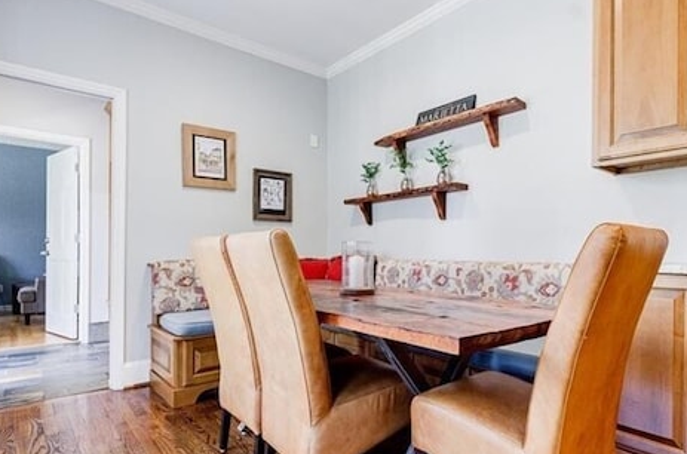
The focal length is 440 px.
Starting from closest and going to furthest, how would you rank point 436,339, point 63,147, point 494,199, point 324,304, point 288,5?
1. point 436,339
2. point 324,304
3. point 494,199
4. point 288,5
5. point 63,147

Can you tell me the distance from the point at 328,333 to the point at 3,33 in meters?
2.73

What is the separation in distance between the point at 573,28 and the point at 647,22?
2.01ft

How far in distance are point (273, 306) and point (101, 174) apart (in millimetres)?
4215

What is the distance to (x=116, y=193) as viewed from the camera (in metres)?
3.13

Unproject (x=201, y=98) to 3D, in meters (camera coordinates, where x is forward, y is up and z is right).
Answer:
(3.51, 0.96, -1.06)

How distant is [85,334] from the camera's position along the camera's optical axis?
14.8ft

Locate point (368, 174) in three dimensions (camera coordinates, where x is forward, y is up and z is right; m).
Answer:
(3.56, 0.42, 0.22)

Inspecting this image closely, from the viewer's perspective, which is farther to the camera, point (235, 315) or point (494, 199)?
point (494, 199)

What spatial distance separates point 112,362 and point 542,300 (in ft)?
9.23

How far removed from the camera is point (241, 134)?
3687 millimetres

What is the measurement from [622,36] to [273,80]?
2761mm

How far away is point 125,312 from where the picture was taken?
10.2 ft

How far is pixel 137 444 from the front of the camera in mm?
2155

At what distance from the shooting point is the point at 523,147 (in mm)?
2508

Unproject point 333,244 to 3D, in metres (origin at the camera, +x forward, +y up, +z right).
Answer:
(4.11, -0.17, -0.08)

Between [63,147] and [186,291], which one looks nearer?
[186,291]

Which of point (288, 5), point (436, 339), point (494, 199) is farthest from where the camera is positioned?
point (288, 5)

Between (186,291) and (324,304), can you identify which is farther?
(186,291)

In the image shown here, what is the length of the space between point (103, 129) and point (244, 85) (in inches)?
80.8

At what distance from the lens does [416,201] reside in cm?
322

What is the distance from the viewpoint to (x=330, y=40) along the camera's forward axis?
366 centimetres

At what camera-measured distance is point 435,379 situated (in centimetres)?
228
